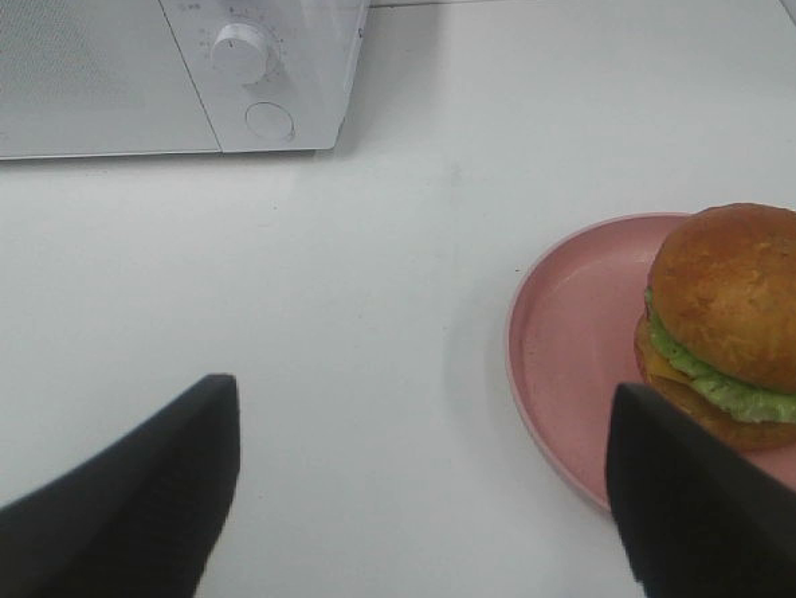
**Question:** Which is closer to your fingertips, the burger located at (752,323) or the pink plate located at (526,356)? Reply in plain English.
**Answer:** The fingertips lie closer to one of the burger located at (752,323) and the pink plate located at (526,356): the burger.

